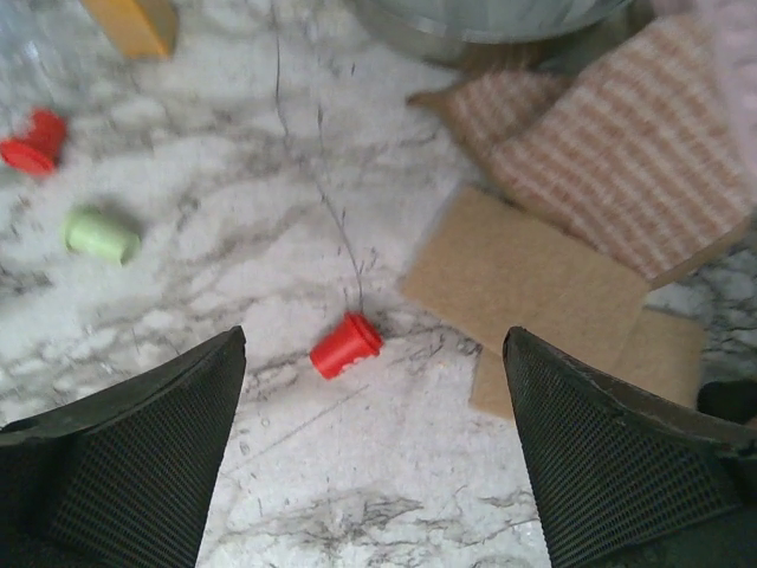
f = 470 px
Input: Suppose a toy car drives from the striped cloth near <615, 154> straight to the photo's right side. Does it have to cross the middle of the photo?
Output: No
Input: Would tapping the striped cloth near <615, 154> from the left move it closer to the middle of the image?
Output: No
